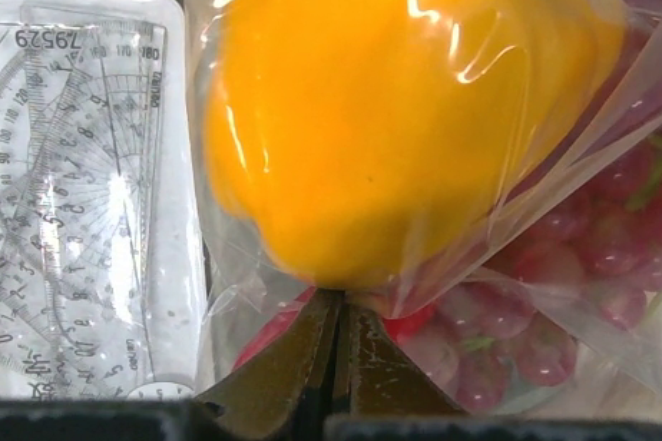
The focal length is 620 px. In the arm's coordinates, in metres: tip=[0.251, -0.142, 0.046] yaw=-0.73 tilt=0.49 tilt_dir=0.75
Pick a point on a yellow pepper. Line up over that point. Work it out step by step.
Yellow pepper: at (420, 47)
Going straight down, the gripper lands at: (345, 227)
Gap right in the image ≈ 0.013 m
Gap up in the image ≈ 0.061 m
Image right, in the arm's axes = (cos(yaw), sin(yaw)) = (cos(-0.73), sin(-0.73)) = (0.745, -0.667)
Image up, in the arm's axes = (-sin(yaw), cos(yaw)) = (0.667, 0.745)
Move = gap right × image right + gap up × image up = 0.013 × (0.745, -0.667) + 0.061 × (0.667, 0.745) = (0.050, 0.037) m
New position = tip + move = (0.251, -0.142) + (0.050, 0.037) = (0.301, -0.105) m
Distance to move = √(0.050² + 0.037²) = 0.062 m
Lined up before the move (within 0.02 m)? 0.062 ≥ 0.02, so no
